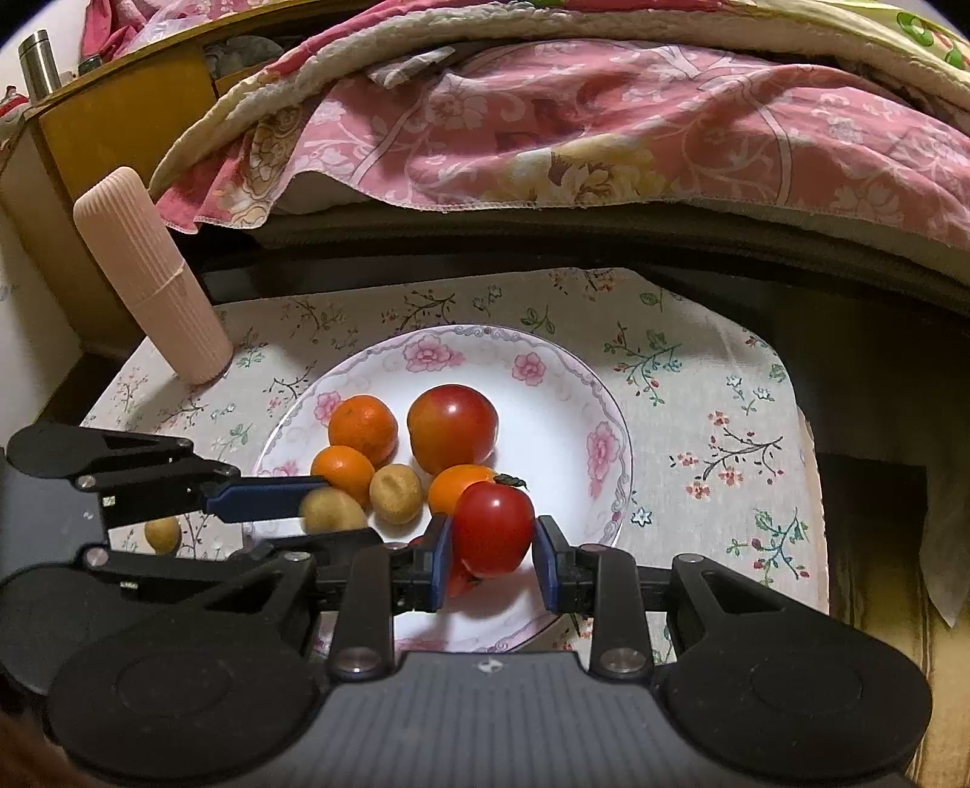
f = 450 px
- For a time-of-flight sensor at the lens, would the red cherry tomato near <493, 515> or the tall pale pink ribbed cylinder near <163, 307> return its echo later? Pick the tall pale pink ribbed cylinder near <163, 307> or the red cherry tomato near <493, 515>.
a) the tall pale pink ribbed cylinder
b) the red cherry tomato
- a
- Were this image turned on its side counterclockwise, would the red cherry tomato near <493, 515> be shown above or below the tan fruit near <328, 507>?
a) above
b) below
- a
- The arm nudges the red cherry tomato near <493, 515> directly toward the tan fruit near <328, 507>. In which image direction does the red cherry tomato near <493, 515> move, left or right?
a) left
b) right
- a
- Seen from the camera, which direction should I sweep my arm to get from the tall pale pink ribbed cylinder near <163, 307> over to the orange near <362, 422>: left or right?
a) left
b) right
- b
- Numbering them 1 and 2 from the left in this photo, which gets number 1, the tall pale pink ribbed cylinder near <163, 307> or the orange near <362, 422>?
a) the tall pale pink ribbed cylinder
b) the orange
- a
